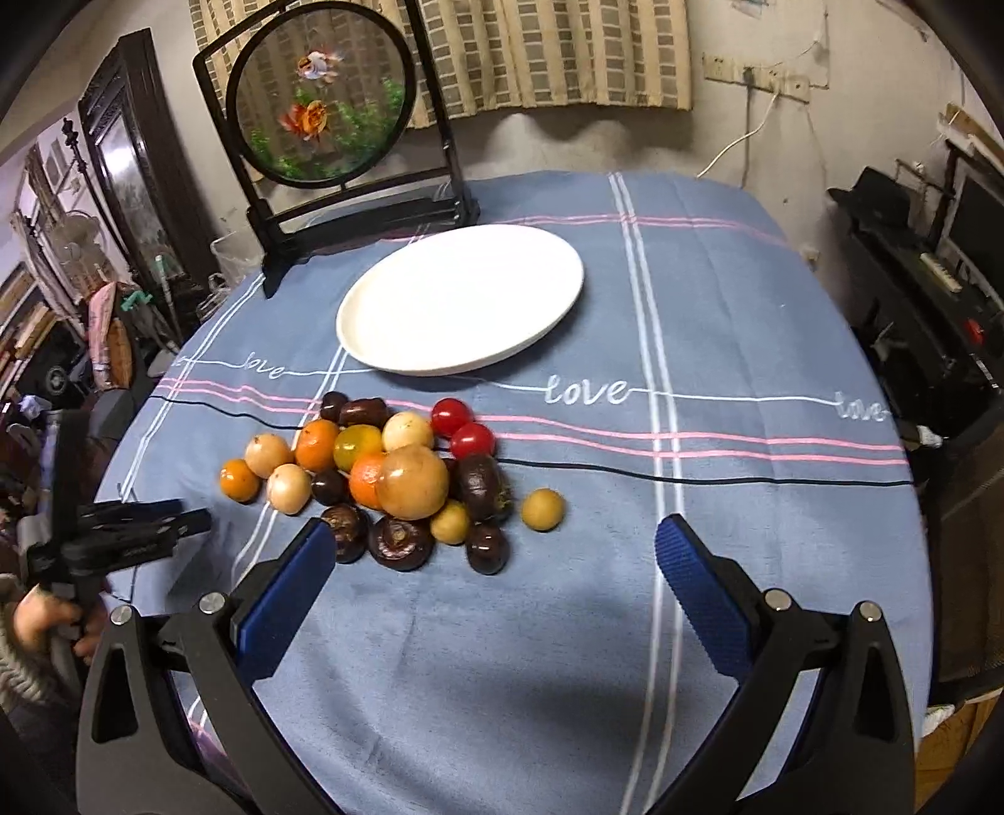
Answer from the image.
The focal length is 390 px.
The larger tan round fruit at <413, 485> less wide than 8 cm? Return a boolean.
true
what depth is the larger tan round fruit at <413, 485> at
Roughly is fine.
21 cm
I want to know how far the larger tan round fruit at <413, 485> is from the white oval plate at <455, 301>. Roughly is fine.
25 cm
